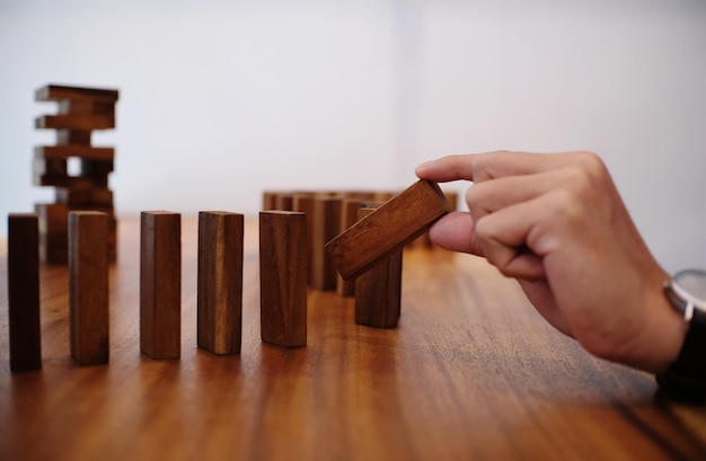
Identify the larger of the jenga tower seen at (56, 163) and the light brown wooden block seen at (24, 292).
the jenga tower
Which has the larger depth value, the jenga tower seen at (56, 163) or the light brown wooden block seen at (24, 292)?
the jenga tower
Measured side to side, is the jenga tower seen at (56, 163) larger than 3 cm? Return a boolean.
true
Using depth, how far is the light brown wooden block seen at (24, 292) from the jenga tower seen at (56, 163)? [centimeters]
46.2 cm
